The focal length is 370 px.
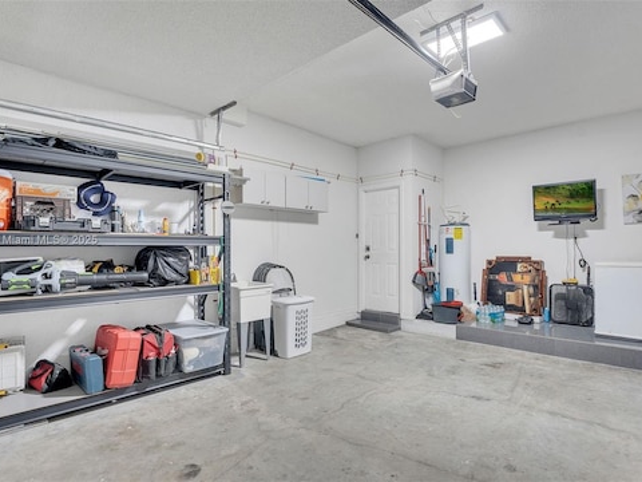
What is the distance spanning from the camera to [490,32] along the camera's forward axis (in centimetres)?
272

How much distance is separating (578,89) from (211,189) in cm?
413

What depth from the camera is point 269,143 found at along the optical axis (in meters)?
4.90

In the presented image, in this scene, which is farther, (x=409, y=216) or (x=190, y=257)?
(x=409, y=216)

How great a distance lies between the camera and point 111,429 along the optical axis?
264cm

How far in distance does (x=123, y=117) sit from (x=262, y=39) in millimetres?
1838

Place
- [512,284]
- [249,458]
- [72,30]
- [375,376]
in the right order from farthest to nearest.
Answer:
[512,284] → [375,376] → [72,30] → [249,458]

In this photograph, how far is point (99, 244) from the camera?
2966 mm

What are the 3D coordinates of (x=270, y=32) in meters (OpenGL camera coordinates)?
(-0.32, 1.38, -2.49)

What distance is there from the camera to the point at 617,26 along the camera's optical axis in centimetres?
260

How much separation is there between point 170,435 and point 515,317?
454cm

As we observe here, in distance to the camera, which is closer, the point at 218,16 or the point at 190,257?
the point at 218,16

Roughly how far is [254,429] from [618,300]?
396cm

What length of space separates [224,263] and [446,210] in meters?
3.94

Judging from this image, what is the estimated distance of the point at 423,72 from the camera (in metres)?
3.48

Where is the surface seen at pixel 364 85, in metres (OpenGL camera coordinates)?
(0.47, 1.63, -3.82)

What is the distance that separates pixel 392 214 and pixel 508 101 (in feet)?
7.43

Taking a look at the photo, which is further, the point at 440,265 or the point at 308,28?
the point at 440,265

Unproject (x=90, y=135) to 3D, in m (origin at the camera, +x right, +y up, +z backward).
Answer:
(-2.05, 0.95, -3.52)

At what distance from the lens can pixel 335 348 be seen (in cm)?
448

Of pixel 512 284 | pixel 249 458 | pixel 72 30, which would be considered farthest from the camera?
pixel 512 284

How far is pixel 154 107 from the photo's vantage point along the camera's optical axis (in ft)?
12.7

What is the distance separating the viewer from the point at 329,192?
18.7 feet
